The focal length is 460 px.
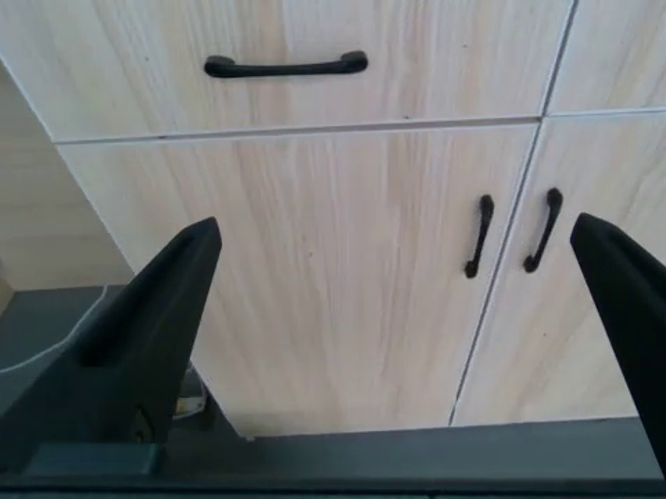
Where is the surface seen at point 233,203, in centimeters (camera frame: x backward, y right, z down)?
(-48.8, -10.1, -4.8)

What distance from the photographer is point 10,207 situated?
1.197 m

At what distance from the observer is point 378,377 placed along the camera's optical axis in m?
0.800

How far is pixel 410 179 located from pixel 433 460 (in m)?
0.761

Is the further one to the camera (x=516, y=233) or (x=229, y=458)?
(x=229, y=458)

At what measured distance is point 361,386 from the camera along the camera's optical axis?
82.6 centimetres

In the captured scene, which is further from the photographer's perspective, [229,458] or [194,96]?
[229,458]

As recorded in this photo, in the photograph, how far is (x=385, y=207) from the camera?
1.617 ft

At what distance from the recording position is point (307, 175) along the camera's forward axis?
46.1 centimetres

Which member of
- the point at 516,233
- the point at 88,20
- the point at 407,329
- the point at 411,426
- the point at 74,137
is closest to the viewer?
the point at 88,20

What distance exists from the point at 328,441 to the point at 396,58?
0.894 m

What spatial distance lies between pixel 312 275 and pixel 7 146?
2.882ft

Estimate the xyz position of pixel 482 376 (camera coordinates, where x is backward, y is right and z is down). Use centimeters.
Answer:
(-80.2, 26.7, 22.6)

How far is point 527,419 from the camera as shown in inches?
38.53

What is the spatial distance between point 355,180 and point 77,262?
3.780 feet

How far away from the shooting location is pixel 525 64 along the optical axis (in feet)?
1.235

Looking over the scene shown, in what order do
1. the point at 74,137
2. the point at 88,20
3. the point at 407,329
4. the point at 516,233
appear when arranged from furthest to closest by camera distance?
the point at 407,329 → the point at 516,233 → the point at 74,137 → the point at 88,20

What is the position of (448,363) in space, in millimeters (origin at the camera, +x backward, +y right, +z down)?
(-766, 197, 194)

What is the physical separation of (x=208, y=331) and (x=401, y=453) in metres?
0.573

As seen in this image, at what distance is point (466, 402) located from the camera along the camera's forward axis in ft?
2.960

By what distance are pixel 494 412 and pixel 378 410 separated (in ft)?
0.822

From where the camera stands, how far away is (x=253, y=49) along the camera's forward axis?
366 mm

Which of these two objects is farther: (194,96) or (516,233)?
(516,233)
